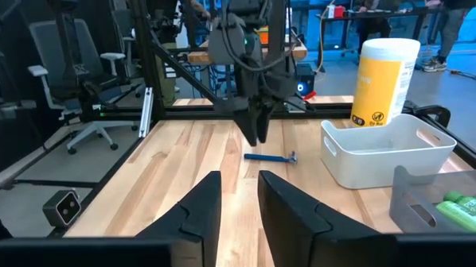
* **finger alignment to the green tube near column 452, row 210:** right by 12.8 in, down by 6.6 in
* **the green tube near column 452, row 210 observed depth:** 14.6 in
